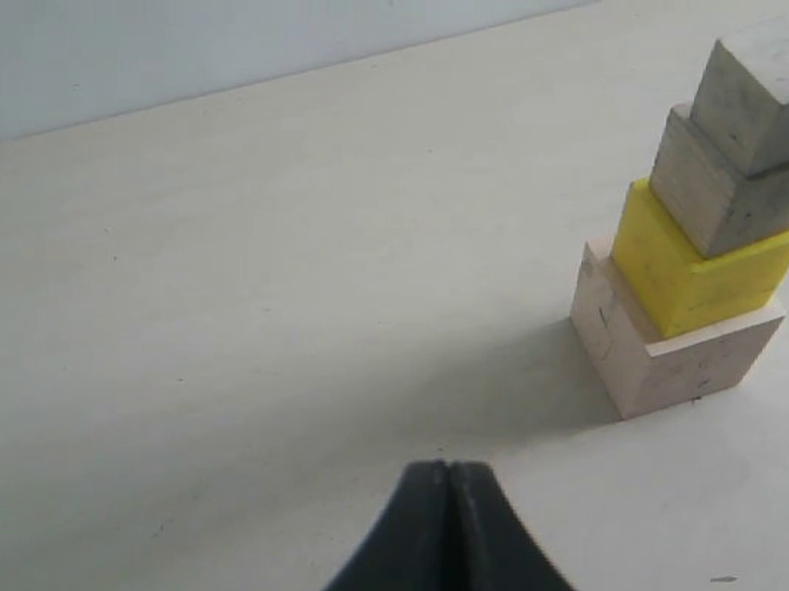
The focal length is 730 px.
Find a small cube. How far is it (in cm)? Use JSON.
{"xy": [777, 92], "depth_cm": 25.7}
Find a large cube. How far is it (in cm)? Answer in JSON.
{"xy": [648, 374], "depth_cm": 38.8}
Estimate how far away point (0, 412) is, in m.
0.46
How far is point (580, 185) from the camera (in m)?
0.54
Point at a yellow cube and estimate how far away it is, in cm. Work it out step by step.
Location: (688, 292)
Edges: (615, 245), (772, 293)
Size in the image = √((772 - 615)² + (293 - 245)²) = 164 px
True size ≈ 8.1 cm
Distance from the camera = focal length × true size / size in the image = 730 × 8.1 / 164 = 36.1 cm
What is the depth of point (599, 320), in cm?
42.7
